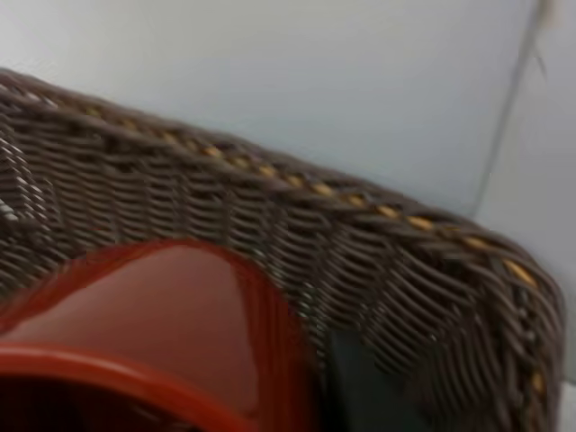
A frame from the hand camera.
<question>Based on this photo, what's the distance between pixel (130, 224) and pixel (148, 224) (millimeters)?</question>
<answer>11 millimeters.</answer>
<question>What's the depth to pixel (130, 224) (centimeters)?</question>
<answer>25.4 centimeters.</answer>
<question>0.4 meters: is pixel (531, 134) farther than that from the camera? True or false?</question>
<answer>False.</answer>
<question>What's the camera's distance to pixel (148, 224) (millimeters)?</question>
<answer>248 millimeters.</answer>
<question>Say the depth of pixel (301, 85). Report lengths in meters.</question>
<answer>0.221 meters.</answer>
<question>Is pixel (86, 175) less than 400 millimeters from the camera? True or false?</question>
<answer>True.</answer>
